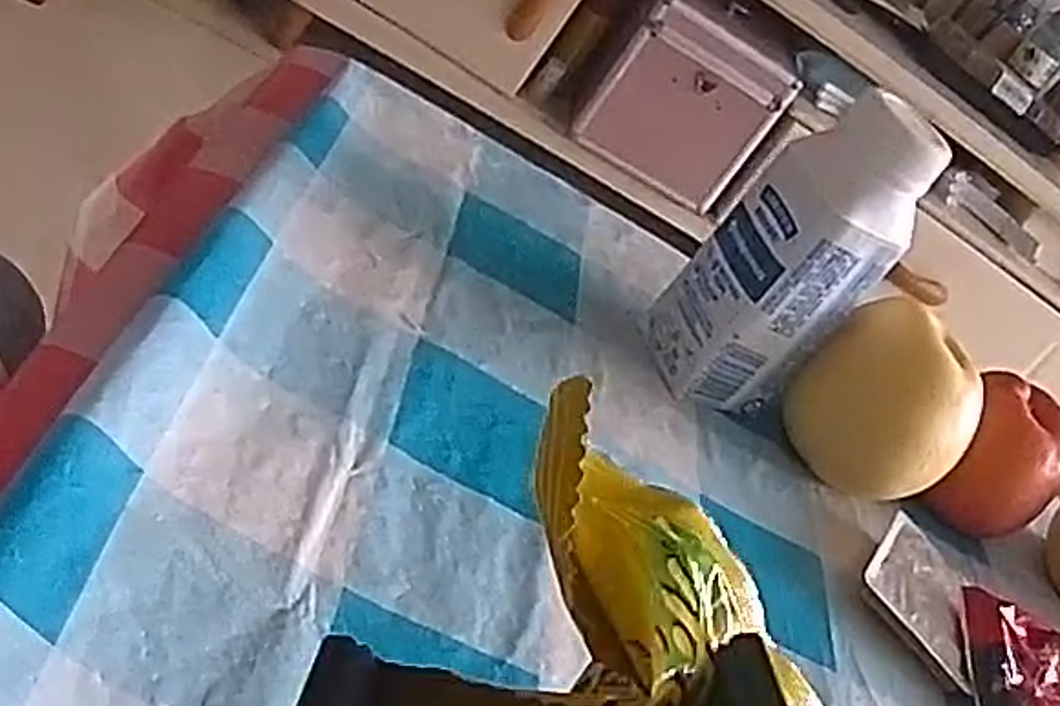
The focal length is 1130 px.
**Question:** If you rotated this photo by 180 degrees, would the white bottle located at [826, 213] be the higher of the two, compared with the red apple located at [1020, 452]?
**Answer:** No.

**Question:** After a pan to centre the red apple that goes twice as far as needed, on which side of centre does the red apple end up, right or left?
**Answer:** Left.

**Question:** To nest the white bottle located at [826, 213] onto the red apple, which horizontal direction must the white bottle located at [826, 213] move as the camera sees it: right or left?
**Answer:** Right.

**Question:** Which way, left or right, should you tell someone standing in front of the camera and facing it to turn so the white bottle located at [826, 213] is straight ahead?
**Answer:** Left.

